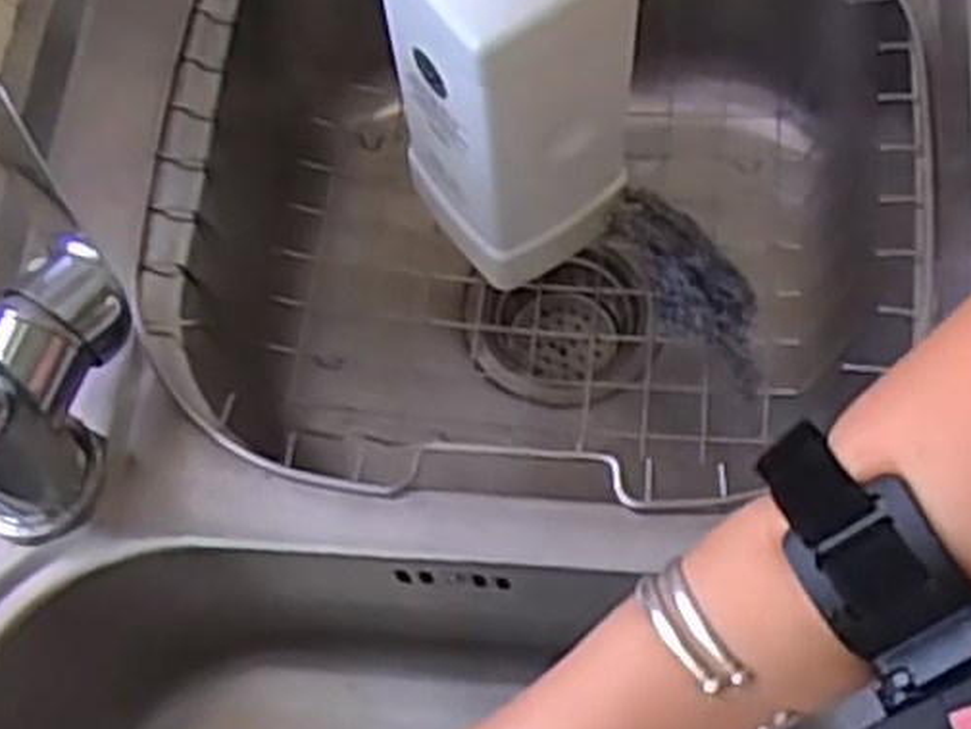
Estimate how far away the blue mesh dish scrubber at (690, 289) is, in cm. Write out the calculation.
Edges: (610, 216), (758, 378)
Physical size ≈ 10.2 cm
Apparent size = √((758 - 610)² + (378 - 216)²) = 219 px
Focal length ≈ 1300 px
Depth = focal length × physical size / apparent size = 1300 × 10.2 / 219 = 60.5 cm
